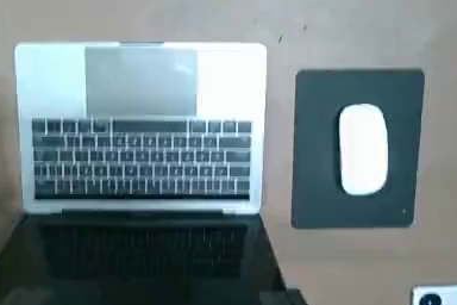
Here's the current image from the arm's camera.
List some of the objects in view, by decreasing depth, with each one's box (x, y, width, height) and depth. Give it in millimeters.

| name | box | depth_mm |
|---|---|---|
| dark gray mouse pad | [292, 69, 133, 160] | 600 |
| silver laptop | [15, 43, 252, 171] | 573 |
| white computer mouse | [339, 104, 49, 91] | 562 |

